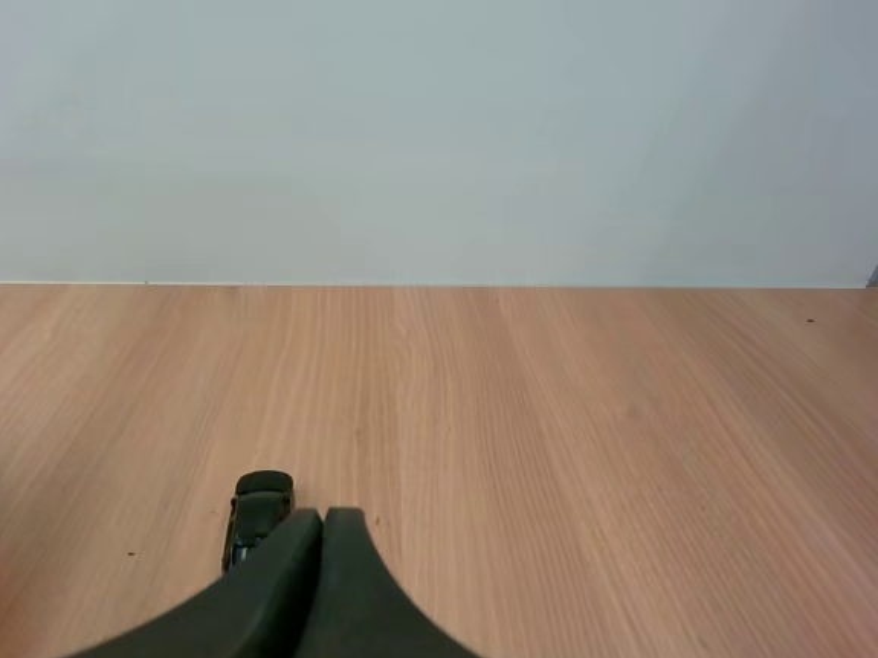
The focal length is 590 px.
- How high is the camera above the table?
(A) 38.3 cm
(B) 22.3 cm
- B
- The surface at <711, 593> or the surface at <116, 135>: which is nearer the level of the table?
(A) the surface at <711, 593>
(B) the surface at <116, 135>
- A
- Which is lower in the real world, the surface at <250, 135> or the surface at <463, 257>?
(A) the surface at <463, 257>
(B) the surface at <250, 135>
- A
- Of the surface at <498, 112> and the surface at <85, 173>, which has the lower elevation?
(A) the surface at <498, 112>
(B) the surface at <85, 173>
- B
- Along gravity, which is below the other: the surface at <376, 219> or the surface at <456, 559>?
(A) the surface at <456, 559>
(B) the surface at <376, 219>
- A
